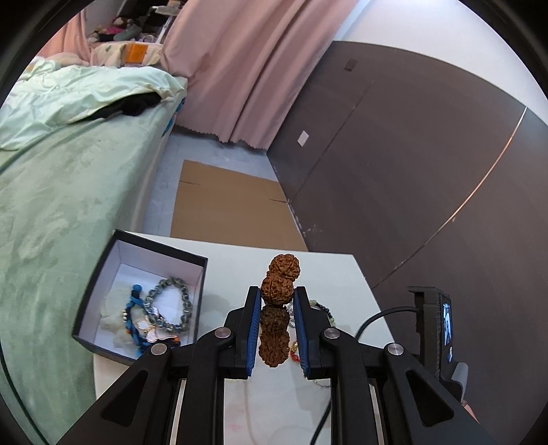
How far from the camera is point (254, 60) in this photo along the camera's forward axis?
39.55 inches

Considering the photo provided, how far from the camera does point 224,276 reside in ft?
0.865

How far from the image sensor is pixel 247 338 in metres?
0.076

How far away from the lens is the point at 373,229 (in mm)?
769

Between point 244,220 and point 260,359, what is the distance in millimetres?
865

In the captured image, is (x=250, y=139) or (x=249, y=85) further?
(x=250, y=139)

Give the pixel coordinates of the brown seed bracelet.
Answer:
(277, 291)

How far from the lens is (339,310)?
31.2 centimetres

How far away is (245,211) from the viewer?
1086 mm

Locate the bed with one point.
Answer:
[51,205]

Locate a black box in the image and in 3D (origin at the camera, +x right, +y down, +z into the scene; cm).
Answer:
(103, 291), at (-16.8, 5.2, 15.0)

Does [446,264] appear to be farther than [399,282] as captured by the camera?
No

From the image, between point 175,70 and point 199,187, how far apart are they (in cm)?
81.4

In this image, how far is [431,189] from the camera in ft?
1.841

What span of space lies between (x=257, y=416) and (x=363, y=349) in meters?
0.174

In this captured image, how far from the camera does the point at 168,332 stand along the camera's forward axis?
16.8 centimetres

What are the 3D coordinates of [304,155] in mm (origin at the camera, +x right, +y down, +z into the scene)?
(177, -512, 1234)

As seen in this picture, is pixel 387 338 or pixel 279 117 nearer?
pixel 387 338

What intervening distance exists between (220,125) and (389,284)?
1.457 meters

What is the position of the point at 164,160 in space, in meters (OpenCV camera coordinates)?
(-0.655, -0.457, 1.059)
